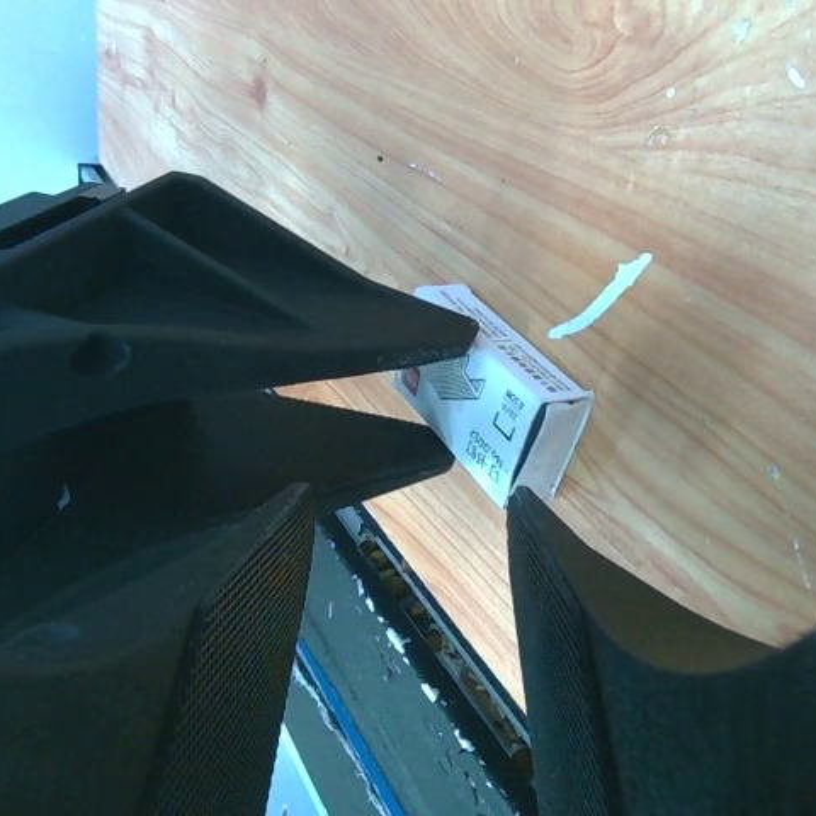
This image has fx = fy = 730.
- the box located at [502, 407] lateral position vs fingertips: 0.02 metres right
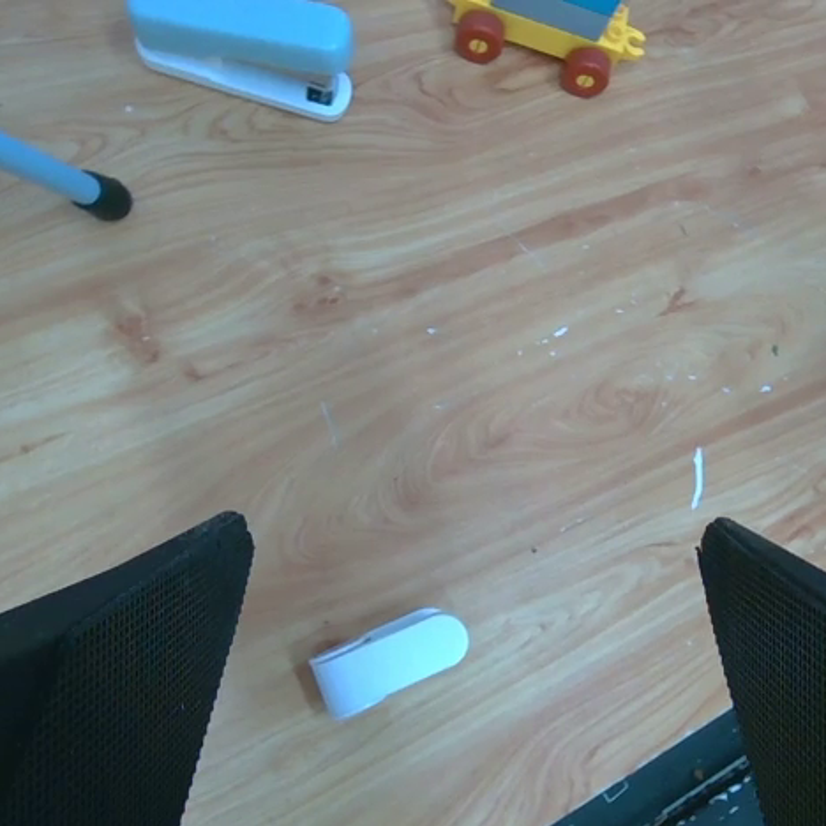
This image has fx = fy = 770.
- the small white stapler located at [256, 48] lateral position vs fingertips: 0.11 metres left
